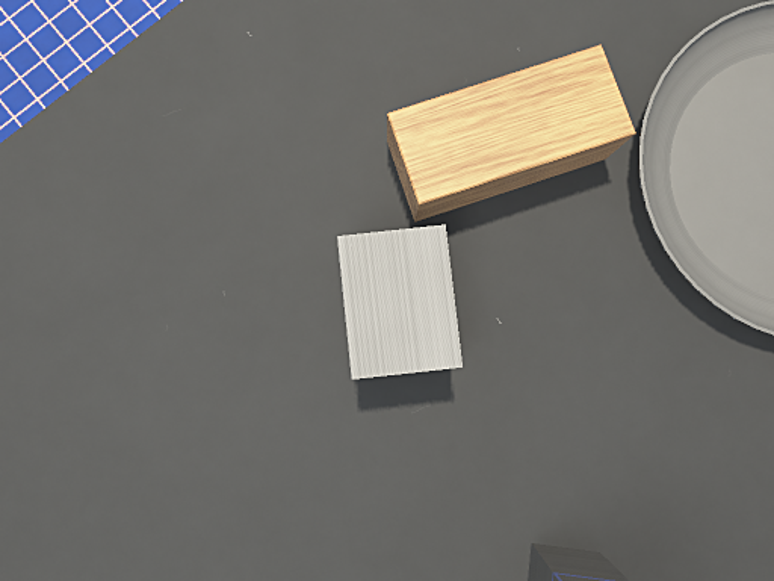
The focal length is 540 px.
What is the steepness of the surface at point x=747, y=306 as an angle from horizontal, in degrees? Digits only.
26
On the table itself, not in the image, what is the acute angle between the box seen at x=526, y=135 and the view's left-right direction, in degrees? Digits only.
18
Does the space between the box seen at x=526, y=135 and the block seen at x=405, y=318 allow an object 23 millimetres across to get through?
No
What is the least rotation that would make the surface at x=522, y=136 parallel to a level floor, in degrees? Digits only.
0
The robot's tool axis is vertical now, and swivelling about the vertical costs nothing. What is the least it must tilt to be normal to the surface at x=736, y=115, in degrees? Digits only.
0
